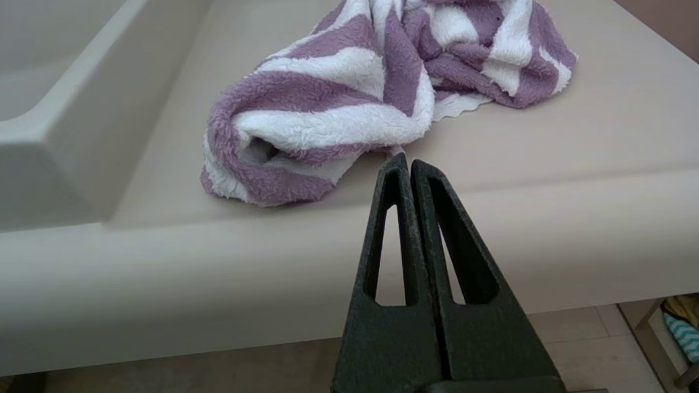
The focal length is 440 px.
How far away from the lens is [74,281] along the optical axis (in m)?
0.217

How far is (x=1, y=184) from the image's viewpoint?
0.690 feet

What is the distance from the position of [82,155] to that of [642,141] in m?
0.298

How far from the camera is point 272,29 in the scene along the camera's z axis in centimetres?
36.4

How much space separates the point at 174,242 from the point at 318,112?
95mm

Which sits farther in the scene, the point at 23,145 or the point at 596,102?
the point at 596,102

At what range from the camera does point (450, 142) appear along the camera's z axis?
0.822 feet

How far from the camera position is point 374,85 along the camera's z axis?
8.76 inches

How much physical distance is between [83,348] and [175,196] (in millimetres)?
91

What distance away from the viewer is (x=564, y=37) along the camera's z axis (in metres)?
0.319

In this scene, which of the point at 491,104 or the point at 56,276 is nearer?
the point at 56,276

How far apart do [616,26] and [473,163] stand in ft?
0.672

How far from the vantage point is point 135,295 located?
0.709 ft

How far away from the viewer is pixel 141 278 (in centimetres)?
21.6

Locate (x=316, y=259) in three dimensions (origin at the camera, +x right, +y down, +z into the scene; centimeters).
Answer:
(-1.5, 3.0, 20.8)

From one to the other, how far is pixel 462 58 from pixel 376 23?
0.203 ft

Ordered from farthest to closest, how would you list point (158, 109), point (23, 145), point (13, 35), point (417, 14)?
point (13, 35) → point (158, 109) → point (417, 14) → point (23, 145)

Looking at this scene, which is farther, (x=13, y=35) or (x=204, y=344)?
(x=13, y=35)

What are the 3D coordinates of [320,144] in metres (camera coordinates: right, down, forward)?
(-0.012, -0.023, 0.191)

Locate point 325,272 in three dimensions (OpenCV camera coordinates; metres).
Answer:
(-0.011, 0.036, 0.208)

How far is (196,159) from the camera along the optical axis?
26.2cm

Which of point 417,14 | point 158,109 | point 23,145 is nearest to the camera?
point 23,145

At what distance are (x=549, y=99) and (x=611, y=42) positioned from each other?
0.096 m
